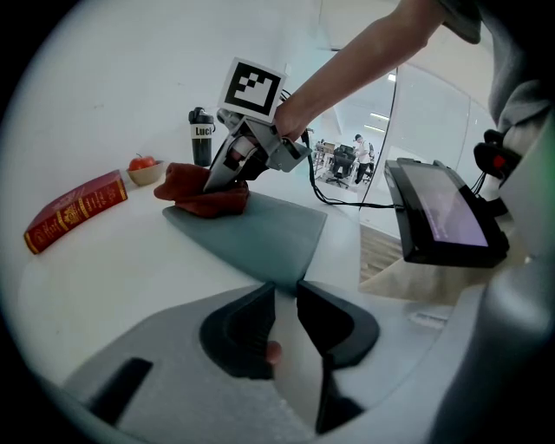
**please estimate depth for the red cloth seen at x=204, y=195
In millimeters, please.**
Approximately 169 millimetres

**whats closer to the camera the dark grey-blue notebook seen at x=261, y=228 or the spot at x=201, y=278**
The spot at x=201, y=278

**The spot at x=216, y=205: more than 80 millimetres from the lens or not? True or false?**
True

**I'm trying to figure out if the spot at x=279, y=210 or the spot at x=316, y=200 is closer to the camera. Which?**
The spot at x=279, y=210

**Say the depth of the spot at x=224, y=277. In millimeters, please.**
Approximately 111 millimetres

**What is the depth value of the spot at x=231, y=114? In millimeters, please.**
Approximately 127 millimetres

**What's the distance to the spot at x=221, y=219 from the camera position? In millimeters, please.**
Approximately 173 millimetres

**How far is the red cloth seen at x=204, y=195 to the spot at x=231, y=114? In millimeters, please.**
Approximately 113 millimetres

